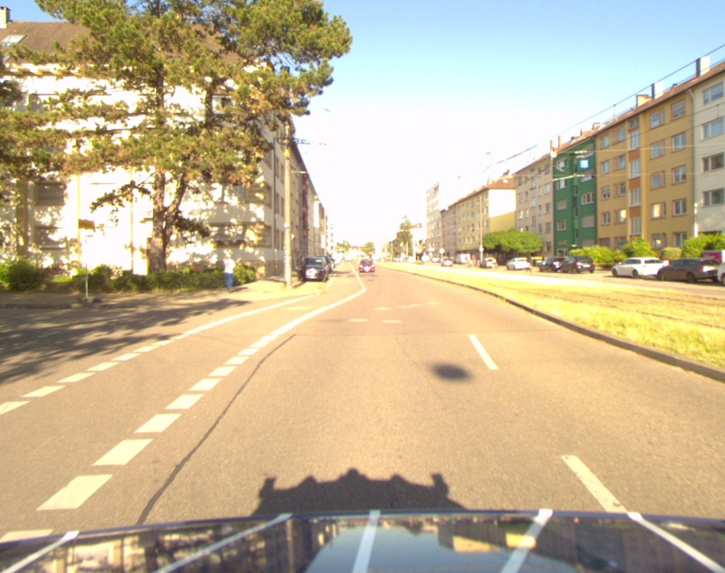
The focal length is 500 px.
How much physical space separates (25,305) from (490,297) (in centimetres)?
1687

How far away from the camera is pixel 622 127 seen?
5145cm

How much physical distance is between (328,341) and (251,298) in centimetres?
1163

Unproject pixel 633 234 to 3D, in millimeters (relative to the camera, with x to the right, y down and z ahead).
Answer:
(27569, -5328, 50269)

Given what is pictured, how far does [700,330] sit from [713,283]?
2337cm

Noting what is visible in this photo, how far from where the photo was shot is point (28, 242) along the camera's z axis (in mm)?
36097

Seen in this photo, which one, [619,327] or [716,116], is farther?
[716,116]

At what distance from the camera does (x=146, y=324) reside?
13636mm

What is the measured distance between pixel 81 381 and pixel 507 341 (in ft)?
24.2

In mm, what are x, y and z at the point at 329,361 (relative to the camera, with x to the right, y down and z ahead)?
(-518, 1192, 8231)

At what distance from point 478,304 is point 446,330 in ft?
20.1

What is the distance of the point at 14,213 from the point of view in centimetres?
3611

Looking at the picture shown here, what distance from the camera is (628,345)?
850cm

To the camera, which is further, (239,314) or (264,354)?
(239,314)

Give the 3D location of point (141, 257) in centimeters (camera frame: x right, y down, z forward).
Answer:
(-1585, -216, 3658)

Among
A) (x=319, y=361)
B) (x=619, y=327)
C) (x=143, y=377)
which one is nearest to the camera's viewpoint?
(x=143, y=377)

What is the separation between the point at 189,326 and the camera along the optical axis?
1299 centimetres

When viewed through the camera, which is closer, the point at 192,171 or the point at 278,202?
the point at 192,171

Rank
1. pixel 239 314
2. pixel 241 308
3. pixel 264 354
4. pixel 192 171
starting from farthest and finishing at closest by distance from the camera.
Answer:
pixel 192 171, pixel 241 308, pixel 239 314, pixel 264 354

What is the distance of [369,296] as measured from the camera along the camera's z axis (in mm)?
21216

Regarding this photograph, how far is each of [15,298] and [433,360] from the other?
790 inches

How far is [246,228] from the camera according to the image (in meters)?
36.3

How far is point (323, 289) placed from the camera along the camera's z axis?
92.4 ft
